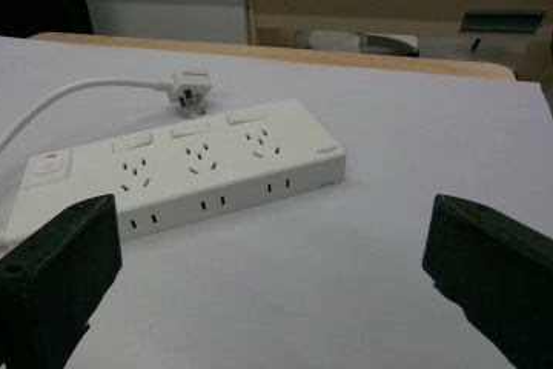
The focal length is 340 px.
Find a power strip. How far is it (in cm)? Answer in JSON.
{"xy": [185, 172], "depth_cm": 21.4}
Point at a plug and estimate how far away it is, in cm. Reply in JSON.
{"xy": [188, 88], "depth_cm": 30.7}
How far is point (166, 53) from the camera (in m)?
0.455
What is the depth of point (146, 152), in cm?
23.5
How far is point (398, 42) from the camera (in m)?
1.804
